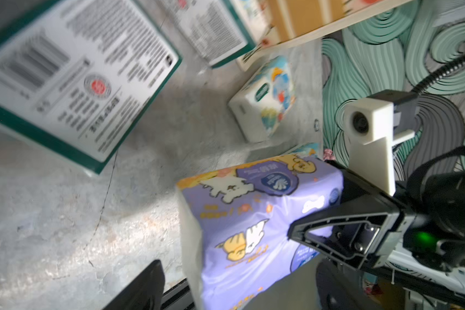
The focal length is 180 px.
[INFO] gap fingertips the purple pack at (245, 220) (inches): 1.1
